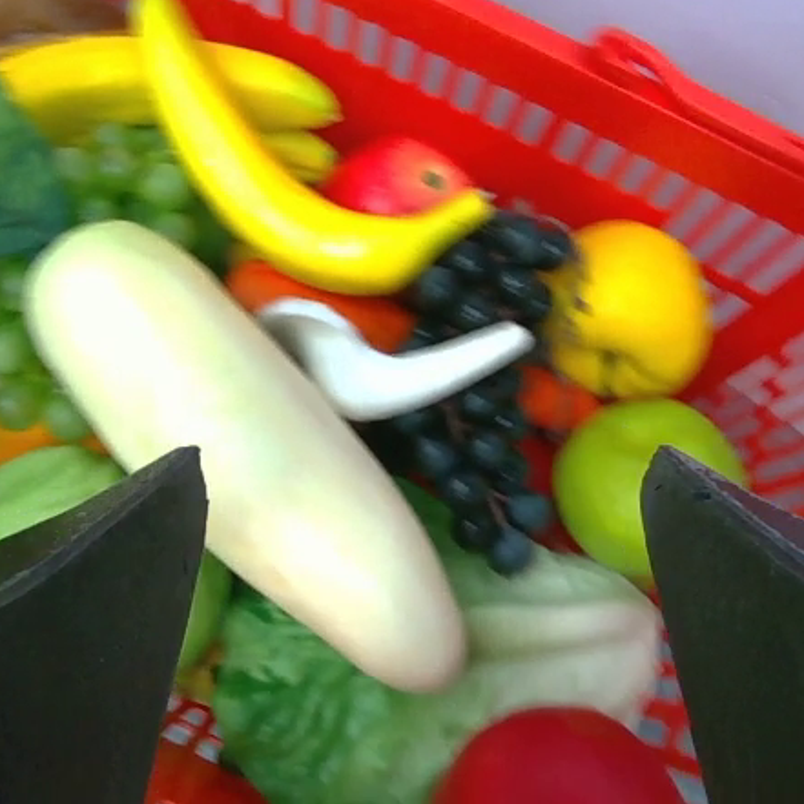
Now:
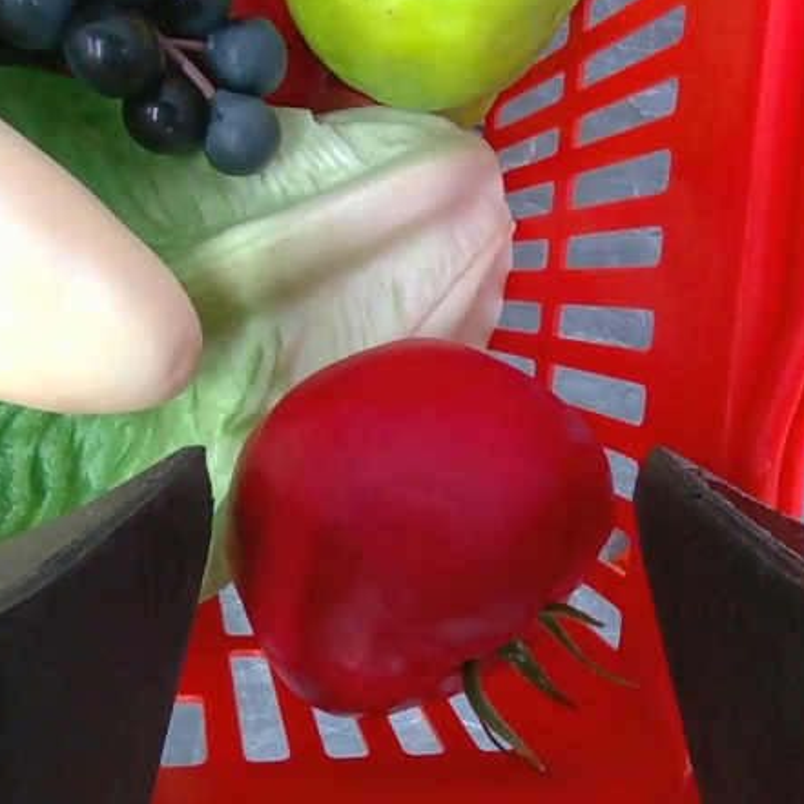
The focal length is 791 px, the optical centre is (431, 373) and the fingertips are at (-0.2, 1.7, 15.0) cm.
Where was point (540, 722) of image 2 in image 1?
out of view
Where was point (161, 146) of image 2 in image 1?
[465, 544]
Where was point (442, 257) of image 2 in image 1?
[605, 667]
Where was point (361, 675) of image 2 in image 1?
out of view
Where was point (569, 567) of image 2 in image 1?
out of view
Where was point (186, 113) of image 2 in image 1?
[486, 531]
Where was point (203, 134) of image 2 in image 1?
[491, 545]
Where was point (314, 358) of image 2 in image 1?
[511, 704]
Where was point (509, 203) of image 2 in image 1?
[656, 648]
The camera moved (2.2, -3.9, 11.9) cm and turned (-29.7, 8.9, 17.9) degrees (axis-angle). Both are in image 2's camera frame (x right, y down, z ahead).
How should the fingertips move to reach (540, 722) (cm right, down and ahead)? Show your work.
Match in image 1: out of view, so can't triangulate
Estimated depth: about 16.7 cm
Right of the camera = (x - centre x) * depth / focal length = (540 - 431) * 16.7 / 791 = 2.3 cm
Down from the camera = (y - centre y) * depth / focal length = (722 - 373) * 16.7 / 791 = 7.4 cm
From the fingertips = (right, down, depth) - fingertips = (2.3, 7.4, 16.7) - (-0.2, 1.7, 15.0) = (2.5, 5.7, 1.7) cm
Is that point where the fingertips would close? no
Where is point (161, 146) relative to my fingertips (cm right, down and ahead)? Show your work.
Match in image 1: (465, 544)
Lens distortion: small
Without the rotation = (465, 544) rotated by (29.7, -8.9, -17.9) degrees = (326, 130)
Disparity in x = 326 - 161 = 165 px
Pixels from centre = 326 - 431 = -105 px
Depth = (focal length * move right - pixels from centre * move ahead) / disparity = (791 * 2.2 - (-105) * 11.9) / 165 = (1740.2 - (-1249.5)) / 165 = 2989.7 / 165 = 18.1 cm
Right of the camera = (x - centre x) * depth / focal length = (161 - 431) * 18.1 / 791 = -6.2 cm
Down from the camera = (y - centre y) * depth / focal length = (146 - 373) * 18.1 / 791 = -5.2 cm
From the fingertips = (right, down, depth) - fingertips = (-6.2, -5.2, 18.1) - (-0.2, 1.7, 15.0) = (-6.0, -6.9, 3.1) cm
Is that point where the fingertips would close? no
